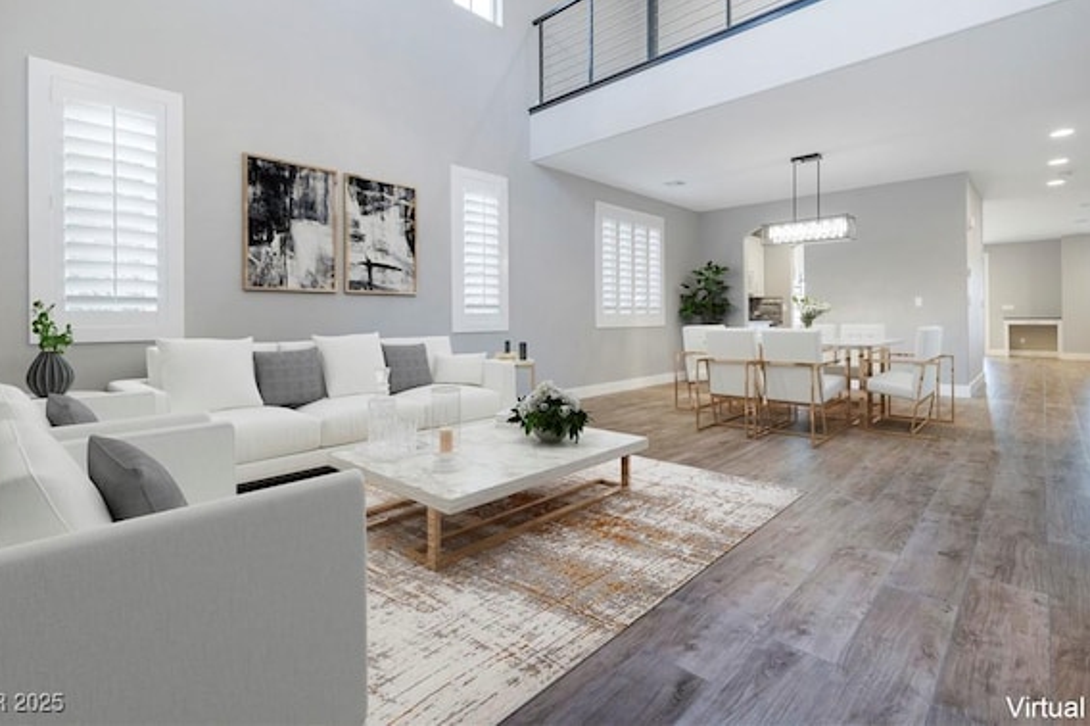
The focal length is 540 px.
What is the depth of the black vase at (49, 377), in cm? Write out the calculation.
Edges: (25, 374), (74, 374)
Real size ≈ 26.3 cm
Size in pixels = 74 - 25 = 49 px
Depth = focal length · real size / size in pixels = 540 · 26.3 / 49 = 289.8 cm
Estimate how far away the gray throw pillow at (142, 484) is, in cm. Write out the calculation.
Edges: (89, 437), (186, 505)
Real size ≈ 25.3 cm
Size in pixels = √((186 - 89)² + (505 - 437)²) = 118 px
Depth = focal length · real size / size in pixels = 540 · 25.3 / 118 = 115.8 cm
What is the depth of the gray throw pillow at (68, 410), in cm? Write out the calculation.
Edges: (46, 415), (93, 411)
Real size ≈ 16.7 cm
Size in pixels = √((93 - 46)² + (415 - 411)²) = 47 px
Depth = focal length · real size / size in pixels = 540 · 16.7 / 47 = 191.9 cm
